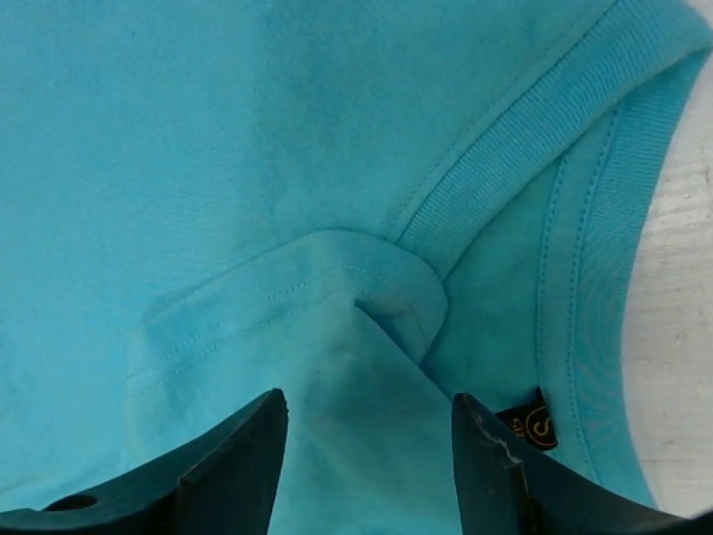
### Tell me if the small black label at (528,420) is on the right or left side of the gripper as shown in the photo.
Right.

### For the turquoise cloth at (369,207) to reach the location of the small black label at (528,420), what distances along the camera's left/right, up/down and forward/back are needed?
Right by 4.6 centimetres, then down by 6.0 centimetres, then forward by 1.3 centimetres.

